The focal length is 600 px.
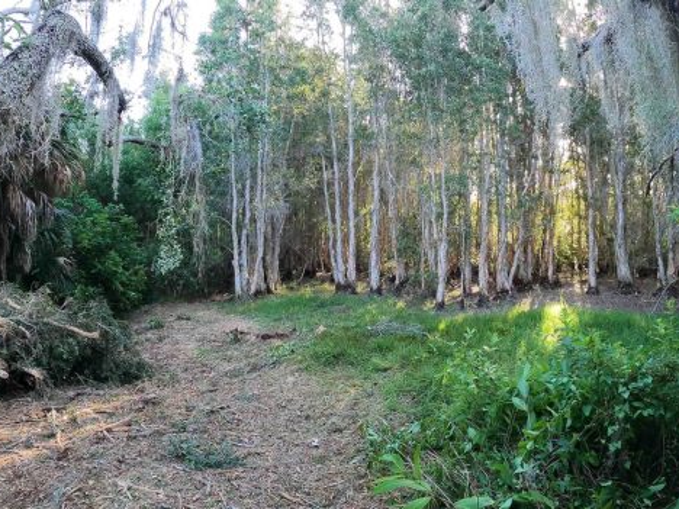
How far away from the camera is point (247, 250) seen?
795 inches

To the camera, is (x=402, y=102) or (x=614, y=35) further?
(x=402, y=102)

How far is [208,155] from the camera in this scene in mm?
15716

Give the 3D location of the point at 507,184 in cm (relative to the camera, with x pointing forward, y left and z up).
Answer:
(1711, -485, 202)

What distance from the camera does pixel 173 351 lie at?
29.6 feet

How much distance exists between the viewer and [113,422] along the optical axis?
4.91 metres

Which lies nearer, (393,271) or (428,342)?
(428,342)

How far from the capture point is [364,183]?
23.9m

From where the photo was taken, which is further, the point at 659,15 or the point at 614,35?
the point at 614,35

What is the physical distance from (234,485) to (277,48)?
655 inches

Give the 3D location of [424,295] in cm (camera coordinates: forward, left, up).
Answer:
(1802, -257, -123)

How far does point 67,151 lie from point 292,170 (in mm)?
12245

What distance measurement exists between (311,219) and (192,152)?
16250mm

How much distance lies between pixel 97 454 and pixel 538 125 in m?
14.3

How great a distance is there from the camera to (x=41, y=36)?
3765 mm

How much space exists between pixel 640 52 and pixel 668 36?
31cm

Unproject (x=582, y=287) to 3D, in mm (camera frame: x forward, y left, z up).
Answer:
(18477, -7645, -1050)

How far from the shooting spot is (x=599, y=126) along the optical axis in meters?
16.9

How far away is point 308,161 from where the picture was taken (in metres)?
21.8

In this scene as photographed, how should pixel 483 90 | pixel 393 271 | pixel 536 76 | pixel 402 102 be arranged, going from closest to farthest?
pixel 536 76 → pixel 483 90 → pixel 402 102 → pixel 393 271

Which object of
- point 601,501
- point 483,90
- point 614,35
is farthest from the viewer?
point 483,90

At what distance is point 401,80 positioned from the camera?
1760 centimetres

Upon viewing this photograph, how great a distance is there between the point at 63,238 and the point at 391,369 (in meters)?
7.33
